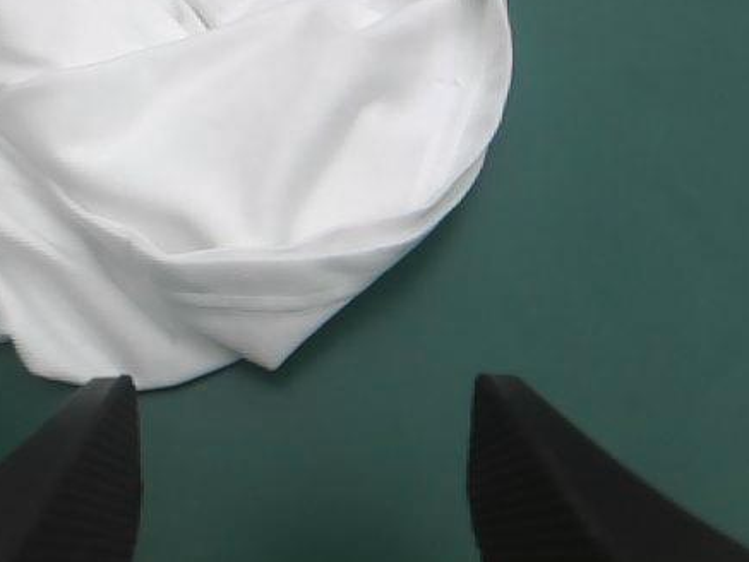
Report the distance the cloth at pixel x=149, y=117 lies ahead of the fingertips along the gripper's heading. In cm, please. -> roughly 20.3 centimeters
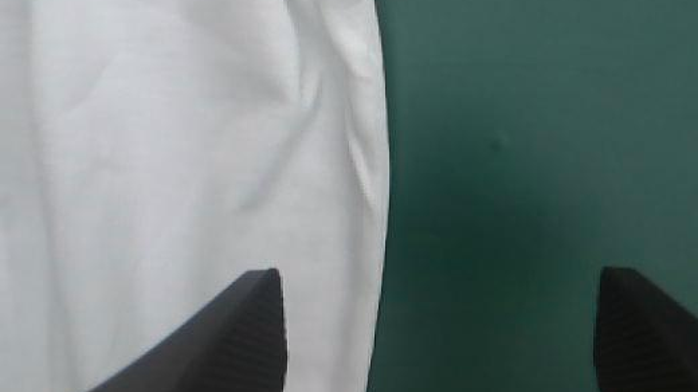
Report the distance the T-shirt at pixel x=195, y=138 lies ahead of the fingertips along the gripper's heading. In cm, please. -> roughly 10.0 centimeters
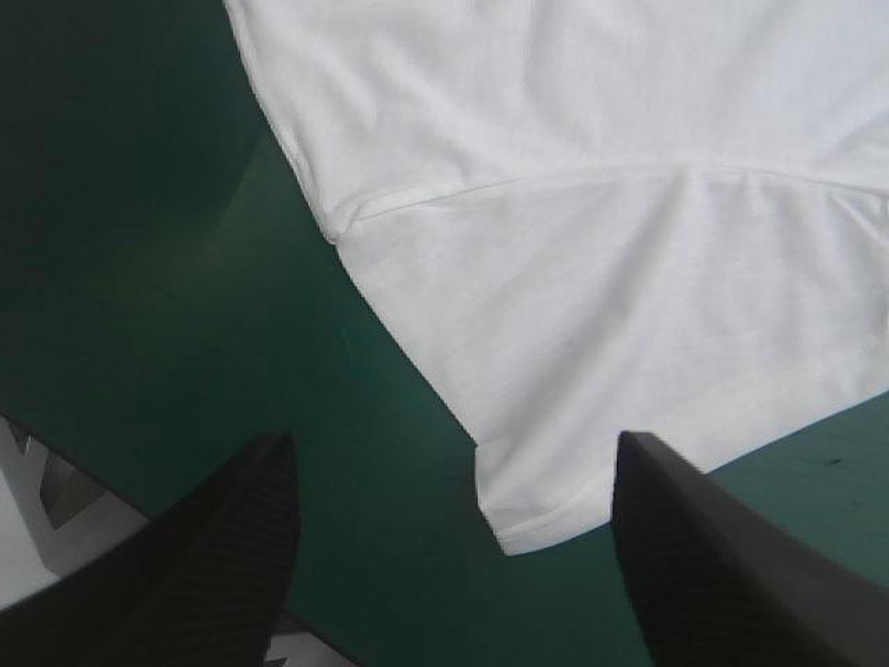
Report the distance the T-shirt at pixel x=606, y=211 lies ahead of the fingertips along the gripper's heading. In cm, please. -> roughly 18.7 centimeters
